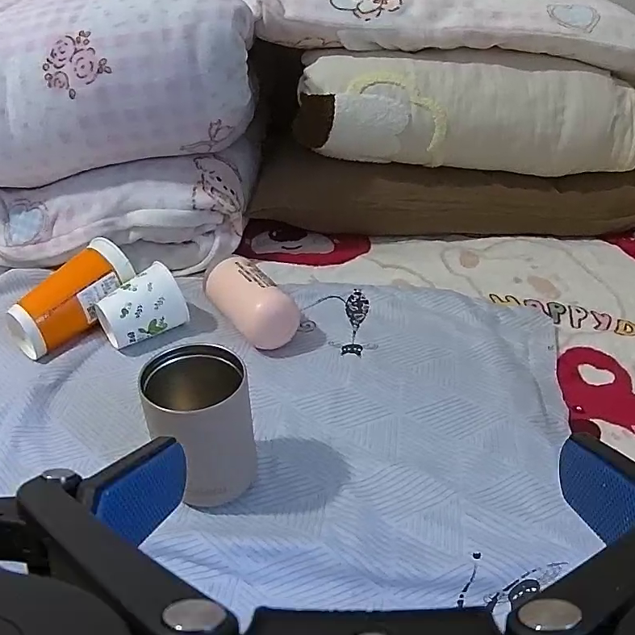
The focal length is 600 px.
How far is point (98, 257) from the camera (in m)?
0.572
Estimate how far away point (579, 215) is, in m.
0.812
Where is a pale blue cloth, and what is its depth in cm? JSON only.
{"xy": [405, 483], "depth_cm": 44.1}
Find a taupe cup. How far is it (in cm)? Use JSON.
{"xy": [208, 417], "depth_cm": 35.8}
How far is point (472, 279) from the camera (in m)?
0.743
